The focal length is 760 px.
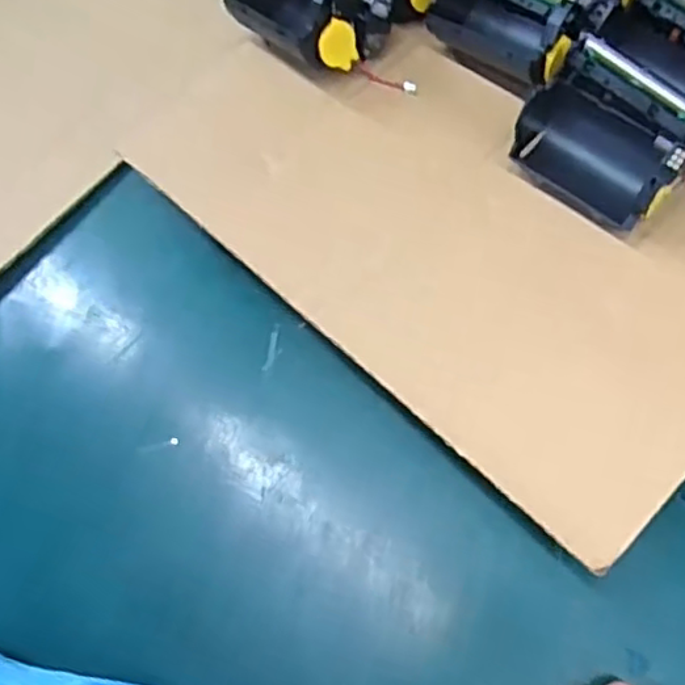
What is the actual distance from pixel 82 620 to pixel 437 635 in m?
0.174

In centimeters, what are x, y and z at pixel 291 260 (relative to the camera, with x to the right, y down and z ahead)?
(-2.2, -3.6, 33.6)

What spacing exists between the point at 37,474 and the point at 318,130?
0.221 meters

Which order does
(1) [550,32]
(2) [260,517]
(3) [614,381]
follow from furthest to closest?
(2) [260,517] → (1) [550,32] → (3) [614,381]

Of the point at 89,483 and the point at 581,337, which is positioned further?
the point at 89,483

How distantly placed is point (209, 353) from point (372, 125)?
13.8 cm

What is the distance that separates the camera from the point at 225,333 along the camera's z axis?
38.8 cm

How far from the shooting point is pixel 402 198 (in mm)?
345

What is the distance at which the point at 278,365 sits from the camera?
1.234ft

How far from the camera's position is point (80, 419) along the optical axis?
39.4 cm

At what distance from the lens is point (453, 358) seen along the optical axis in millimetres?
308

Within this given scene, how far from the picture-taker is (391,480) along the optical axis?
34.0 cm

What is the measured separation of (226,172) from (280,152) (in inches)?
1.07

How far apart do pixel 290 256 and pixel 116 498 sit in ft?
0.508

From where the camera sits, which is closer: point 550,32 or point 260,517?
point 550,32

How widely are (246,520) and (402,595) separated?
8.5cm

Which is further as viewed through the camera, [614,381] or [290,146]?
[290,146]

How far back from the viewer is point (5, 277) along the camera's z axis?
0.419 metres

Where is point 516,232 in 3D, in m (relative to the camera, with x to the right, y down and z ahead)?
(0.077, -0.048, 0.330)

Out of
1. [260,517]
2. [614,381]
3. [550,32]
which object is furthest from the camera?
[260,517]

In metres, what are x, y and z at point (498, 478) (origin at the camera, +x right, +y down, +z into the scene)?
(0.060, 0.052, 0.286)

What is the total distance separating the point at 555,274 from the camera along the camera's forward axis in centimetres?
31.9

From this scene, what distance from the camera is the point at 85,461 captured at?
0.392m
